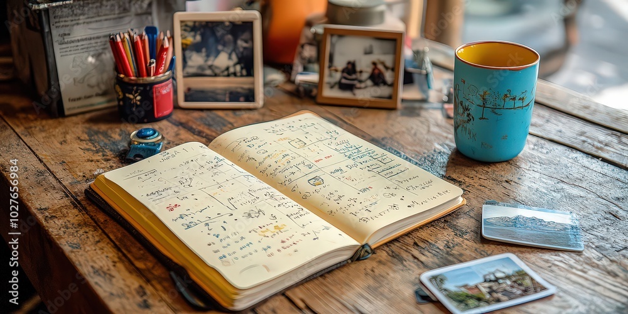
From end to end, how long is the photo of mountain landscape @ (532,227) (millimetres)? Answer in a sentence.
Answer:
The object referred to as the photo of mountain landscape @ (532,227) is roughly 82 mm long.
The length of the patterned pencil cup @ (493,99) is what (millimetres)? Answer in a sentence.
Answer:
A ruler laid along the patterned pencil cup @ (493,99) would read about 109 mm.
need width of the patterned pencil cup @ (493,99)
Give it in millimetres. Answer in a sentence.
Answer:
Measured across, the patterned pencil cup @ (493,99) comes to 74 mm.
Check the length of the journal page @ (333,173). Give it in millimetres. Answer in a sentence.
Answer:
The real-world length of the journal page @ (333,173) comes to approximately 211 mm.
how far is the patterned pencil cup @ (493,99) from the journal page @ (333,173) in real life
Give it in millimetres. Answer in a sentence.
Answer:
The distance separating the journal page @ (333,173) and the patterned pencil cup @ (493,99) is roughly 161 mm.
